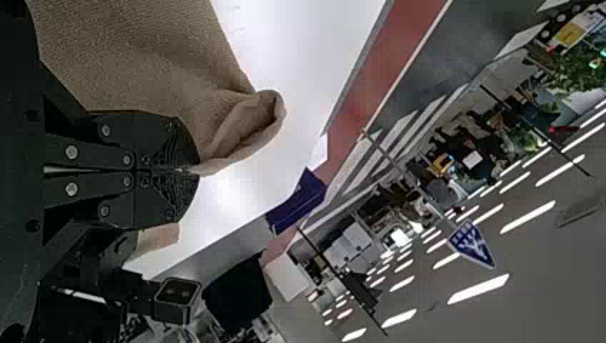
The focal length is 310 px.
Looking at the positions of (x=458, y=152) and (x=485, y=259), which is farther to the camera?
(x=458, y=152)

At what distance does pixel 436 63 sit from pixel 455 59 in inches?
21.16

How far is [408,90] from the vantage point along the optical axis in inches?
150.46

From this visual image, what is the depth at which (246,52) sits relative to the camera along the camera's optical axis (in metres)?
0.388

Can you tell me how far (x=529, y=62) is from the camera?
6980 millimetres

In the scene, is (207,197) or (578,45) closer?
(207,197)

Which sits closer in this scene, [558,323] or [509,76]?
[558,323]

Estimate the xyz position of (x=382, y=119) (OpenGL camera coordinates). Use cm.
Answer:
(103.0, 66.2, -403.2)

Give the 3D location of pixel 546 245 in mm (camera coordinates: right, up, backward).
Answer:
(3594, -1108, -4522)

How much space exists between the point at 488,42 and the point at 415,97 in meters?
1.466

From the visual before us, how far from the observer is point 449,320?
4.653 m

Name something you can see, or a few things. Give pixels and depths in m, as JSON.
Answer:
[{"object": "blue-and-white sign", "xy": [472, 243], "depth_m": 3.135}]

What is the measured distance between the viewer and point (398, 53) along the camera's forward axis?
2960 millimetres

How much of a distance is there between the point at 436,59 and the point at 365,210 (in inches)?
226.11

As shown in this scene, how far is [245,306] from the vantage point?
4363 mm

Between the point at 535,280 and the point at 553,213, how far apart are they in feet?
5.747

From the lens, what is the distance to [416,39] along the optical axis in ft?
9.468

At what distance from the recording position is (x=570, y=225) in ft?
14.711
